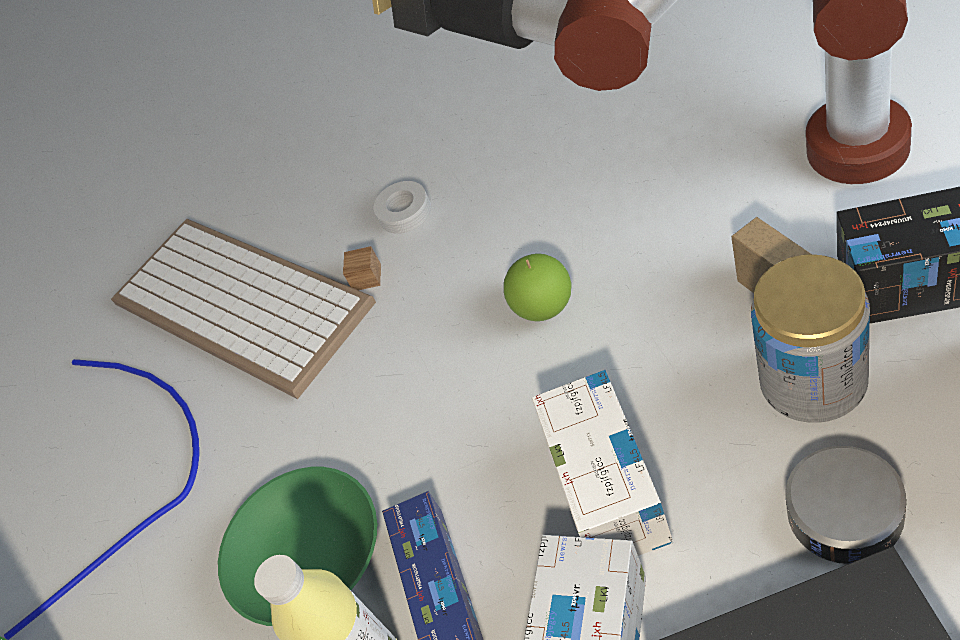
- pixel [493, 160] depth from viewpoint: 114.2 cm
- nearest to cam (the can at [845, 503]|the block at [362, 268]): The can
- pixel [161, 285] depth: 114.7 cm
